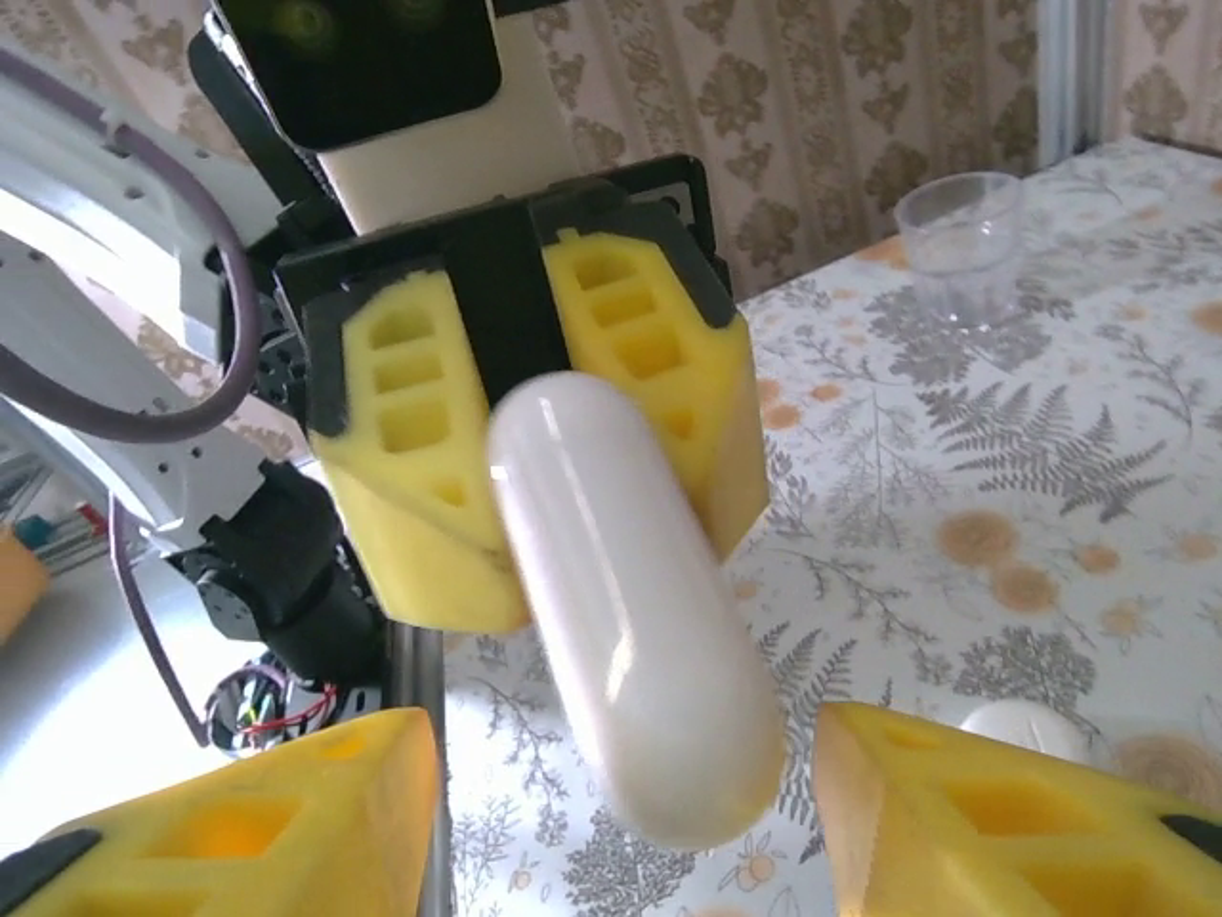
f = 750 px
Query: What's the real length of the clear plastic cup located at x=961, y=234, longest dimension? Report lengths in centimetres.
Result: 11.0 cm
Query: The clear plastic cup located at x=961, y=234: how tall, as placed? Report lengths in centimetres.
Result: 8.7 cm
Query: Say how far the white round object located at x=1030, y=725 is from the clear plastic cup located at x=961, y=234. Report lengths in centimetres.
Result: 33.0 cm
